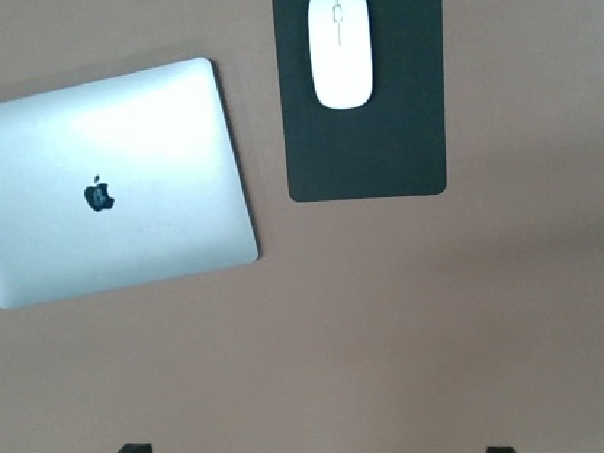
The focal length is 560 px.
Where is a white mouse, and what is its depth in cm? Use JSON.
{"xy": [339, 13], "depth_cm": 52.8}
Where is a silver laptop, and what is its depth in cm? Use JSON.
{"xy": [99, 185], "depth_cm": 59.0}
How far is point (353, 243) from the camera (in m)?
0.606
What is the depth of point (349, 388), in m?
0.650
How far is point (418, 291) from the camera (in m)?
0.617
